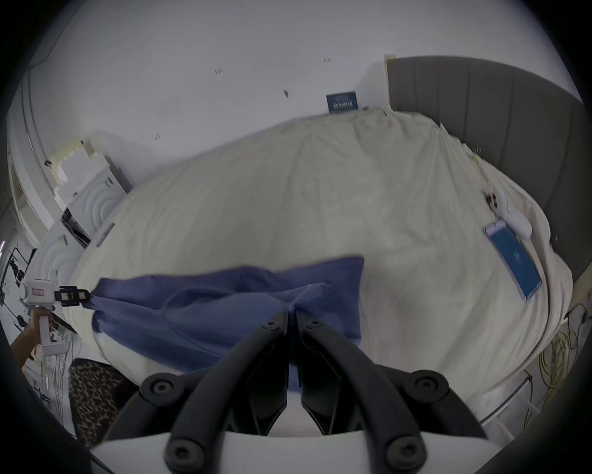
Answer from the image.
Q: I wonder if pixel column 369, row 181 is further away from the camera than pixel column 327, row 245. (yes/no)
A: Yes.
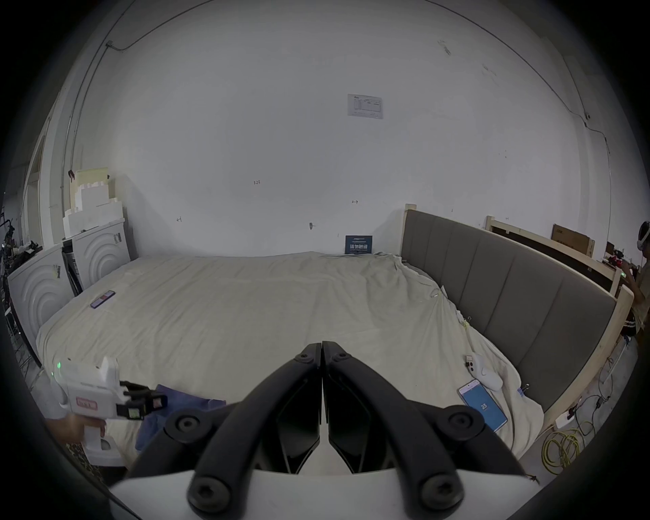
Q: I wonder if pixel column 254, row 273 is further away from the camera than pixel column 395, row 174. (yes/no)
A: No.
